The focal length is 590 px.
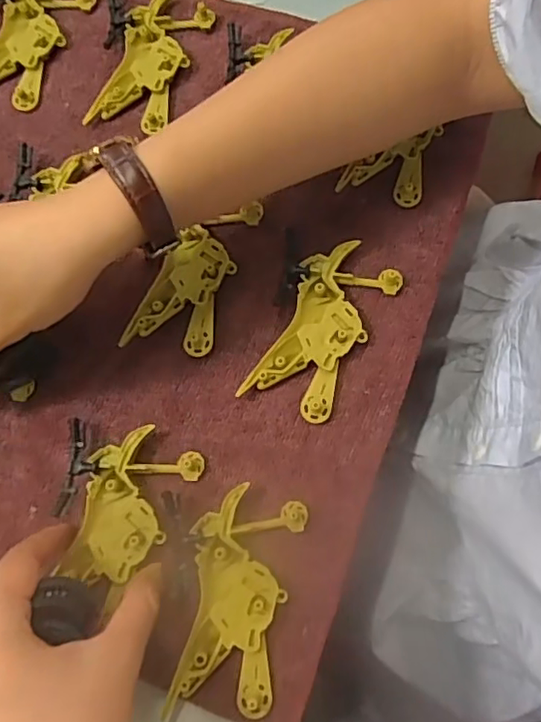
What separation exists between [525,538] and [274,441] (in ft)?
0.44

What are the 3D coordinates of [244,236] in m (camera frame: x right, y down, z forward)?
(-0.015, -0.074, 0.345)

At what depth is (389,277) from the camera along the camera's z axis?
12.91 inches

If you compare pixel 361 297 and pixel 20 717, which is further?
pixel 361 297

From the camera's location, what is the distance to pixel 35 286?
251 mm

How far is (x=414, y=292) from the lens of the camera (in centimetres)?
33.3

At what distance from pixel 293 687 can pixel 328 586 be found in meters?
0.05

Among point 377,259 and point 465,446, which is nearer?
point 377,259

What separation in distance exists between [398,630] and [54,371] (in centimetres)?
30.0

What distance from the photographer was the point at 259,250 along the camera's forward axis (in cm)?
34.3

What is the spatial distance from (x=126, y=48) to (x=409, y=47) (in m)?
0.20

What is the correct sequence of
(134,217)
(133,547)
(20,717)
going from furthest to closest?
(133,547), (134,217), (20,717)

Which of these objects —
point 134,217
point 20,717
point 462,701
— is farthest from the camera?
point 462,701

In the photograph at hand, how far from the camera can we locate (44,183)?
1.161 feet

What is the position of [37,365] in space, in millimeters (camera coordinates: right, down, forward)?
(-127, 2, 332)

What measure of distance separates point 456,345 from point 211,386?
197mm

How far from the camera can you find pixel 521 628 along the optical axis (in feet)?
0.98

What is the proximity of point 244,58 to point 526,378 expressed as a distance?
26.1 centimetres

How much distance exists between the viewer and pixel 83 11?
394 millimetres

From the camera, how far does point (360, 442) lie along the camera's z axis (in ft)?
1.03

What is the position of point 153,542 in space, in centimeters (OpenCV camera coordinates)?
(-5.7, 8.9, 30.2)

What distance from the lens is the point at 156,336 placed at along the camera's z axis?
0.33 meters

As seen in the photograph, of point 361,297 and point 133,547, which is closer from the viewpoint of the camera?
point 133,547
